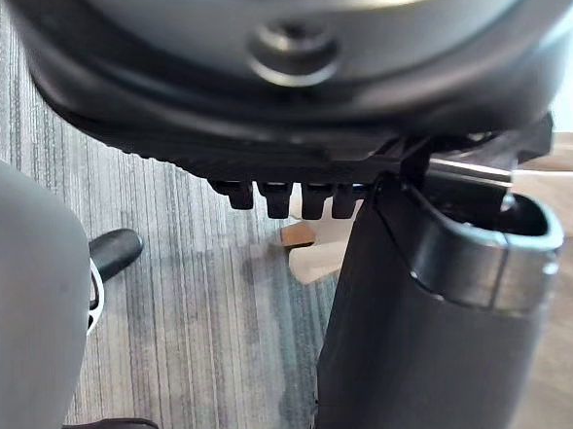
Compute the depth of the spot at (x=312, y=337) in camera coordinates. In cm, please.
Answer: 65
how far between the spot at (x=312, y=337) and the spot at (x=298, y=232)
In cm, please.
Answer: 26
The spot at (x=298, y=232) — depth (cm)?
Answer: 59
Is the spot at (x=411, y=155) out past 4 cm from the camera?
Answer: yes
